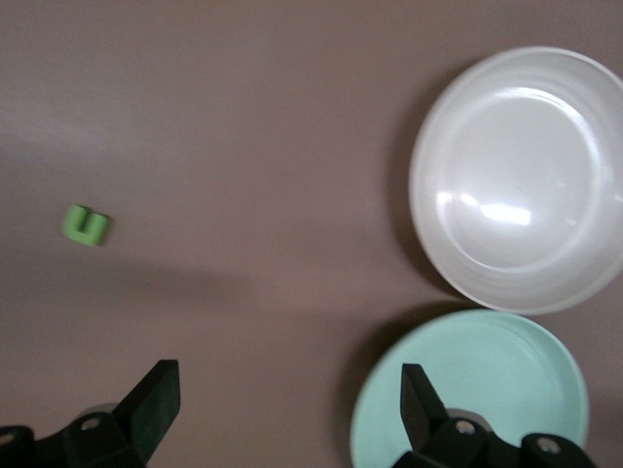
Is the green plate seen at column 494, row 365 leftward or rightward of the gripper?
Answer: Right.
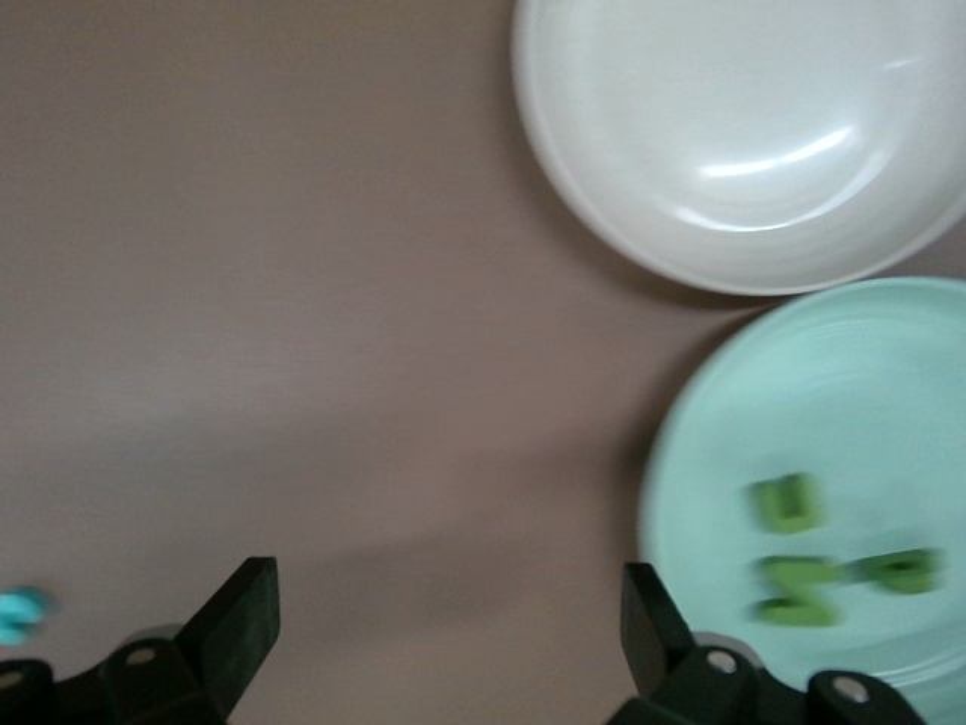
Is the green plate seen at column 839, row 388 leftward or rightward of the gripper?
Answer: Right.
